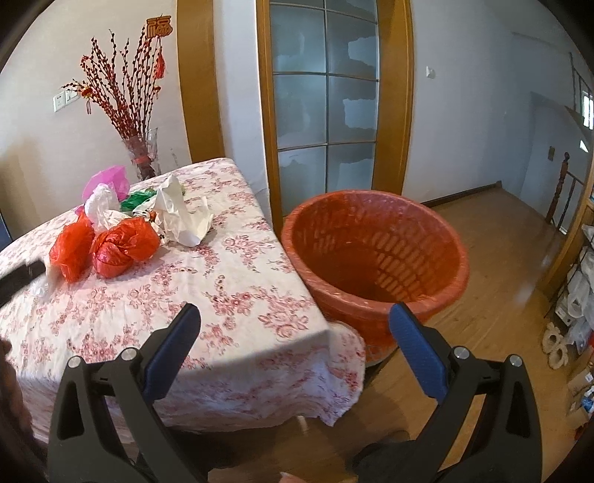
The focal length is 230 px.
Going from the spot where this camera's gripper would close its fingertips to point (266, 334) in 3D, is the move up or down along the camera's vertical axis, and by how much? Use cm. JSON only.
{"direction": "down", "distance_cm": 4.2}

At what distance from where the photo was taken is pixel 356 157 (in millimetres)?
1658

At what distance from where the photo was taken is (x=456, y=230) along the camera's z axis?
5.279 feet

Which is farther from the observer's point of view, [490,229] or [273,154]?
[490,229]

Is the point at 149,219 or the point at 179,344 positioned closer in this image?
the point at 179,344

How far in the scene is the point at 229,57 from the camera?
736 mm

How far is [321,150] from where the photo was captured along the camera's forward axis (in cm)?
151.8

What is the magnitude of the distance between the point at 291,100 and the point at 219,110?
22.68 inches

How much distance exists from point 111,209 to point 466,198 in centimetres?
300.0

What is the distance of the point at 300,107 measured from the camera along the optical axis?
128.5 cm

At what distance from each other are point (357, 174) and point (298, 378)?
1.75m

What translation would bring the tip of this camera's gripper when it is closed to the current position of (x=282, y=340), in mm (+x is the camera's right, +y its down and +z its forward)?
(-12, 46, 51)

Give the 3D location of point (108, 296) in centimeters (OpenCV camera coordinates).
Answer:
(-23.4, 6.8, 20.9)

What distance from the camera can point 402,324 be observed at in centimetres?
9.4

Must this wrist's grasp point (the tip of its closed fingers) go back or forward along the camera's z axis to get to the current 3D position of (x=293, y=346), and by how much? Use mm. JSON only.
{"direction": "forward", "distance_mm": 53}

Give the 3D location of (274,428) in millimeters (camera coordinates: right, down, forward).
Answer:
(-79, 691, 637)

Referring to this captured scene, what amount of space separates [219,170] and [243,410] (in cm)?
52.4

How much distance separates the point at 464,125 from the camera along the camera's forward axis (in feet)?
4.98

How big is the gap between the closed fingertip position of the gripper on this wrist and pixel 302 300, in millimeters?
88

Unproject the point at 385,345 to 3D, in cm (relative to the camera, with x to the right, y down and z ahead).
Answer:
(12.1, 13.7, 26.6)

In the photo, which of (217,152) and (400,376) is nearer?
(400,376)

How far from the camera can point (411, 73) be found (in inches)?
41.39

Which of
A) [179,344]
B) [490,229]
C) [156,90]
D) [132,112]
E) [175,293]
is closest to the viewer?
[179,344]

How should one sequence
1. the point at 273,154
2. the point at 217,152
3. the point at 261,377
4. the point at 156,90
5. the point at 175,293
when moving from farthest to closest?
the point at 273,154 > the point at 217,152 > the point at 156,90 > the point at 175,293 > the point at 261,377

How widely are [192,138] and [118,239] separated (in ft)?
2.77

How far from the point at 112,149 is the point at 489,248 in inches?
102.58

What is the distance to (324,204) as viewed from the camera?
408mm
